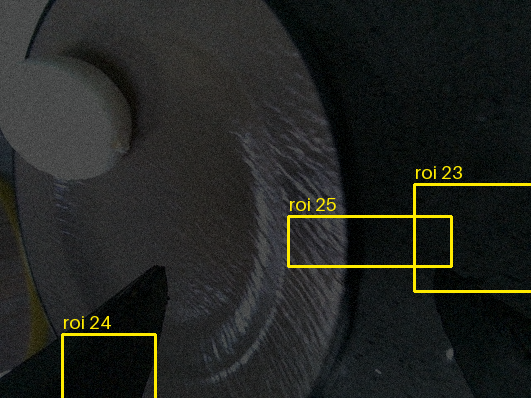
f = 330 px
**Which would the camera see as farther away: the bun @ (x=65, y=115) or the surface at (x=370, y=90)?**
the bun @ (x=65, y=115)

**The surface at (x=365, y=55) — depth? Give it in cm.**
roughly 11.6 cm

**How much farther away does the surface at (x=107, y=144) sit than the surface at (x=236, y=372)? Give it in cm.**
roughly 2.2 cm

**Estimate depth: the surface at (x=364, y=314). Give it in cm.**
roughly 12.6 cm

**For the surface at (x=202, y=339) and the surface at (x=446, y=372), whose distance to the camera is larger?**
the surface at (x=202, y=339)

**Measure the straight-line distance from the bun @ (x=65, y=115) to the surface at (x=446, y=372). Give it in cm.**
roughly 18.5 cm

